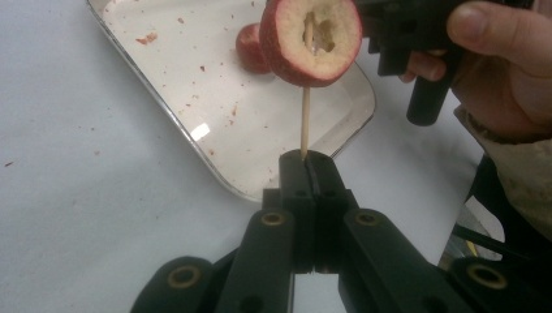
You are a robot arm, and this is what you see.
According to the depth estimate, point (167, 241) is 0.122 m from the camera.
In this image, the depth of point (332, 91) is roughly 0.215 m.
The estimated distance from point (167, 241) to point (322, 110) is 0.132 m.
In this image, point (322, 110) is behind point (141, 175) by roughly 0.074 m.
